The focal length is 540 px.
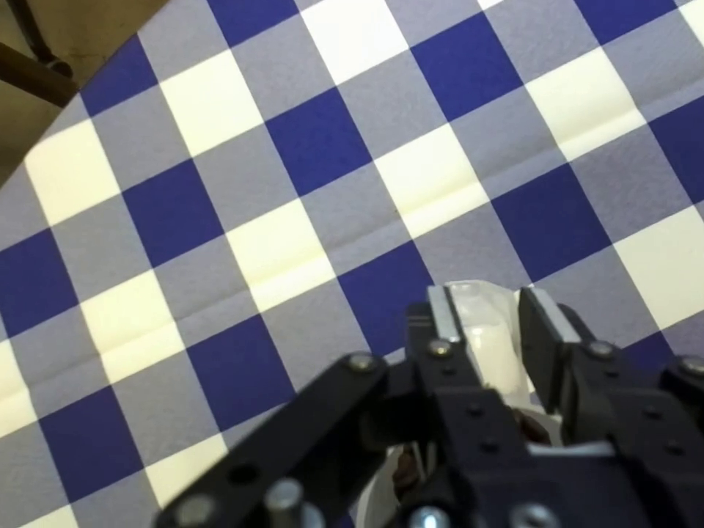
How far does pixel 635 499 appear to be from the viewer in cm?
8.5

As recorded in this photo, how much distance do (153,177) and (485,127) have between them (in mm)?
169

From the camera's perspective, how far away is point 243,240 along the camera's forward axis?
271mm

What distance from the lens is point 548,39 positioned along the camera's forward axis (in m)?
0.256

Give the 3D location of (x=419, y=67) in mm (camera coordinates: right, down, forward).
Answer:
(33, -98, 265)

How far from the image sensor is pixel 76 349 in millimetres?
280

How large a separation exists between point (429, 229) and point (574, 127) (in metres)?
0.084

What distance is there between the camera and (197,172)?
0.279 metres

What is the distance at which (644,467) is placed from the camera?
8.6 centimetres

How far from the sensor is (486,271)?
0.250 metres

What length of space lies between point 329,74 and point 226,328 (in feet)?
0.448

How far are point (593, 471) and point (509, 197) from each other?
17.8 centimetres

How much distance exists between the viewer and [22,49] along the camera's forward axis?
3.745 ft

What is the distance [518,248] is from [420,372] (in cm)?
14.8

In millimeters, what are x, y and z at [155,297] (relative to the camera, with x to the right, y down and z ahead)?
(-98, 17, 276)

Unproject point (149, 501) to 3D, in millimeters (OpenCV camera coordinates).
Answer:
(-97, 114, 266)

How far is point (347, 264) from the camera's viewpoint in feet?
0.859
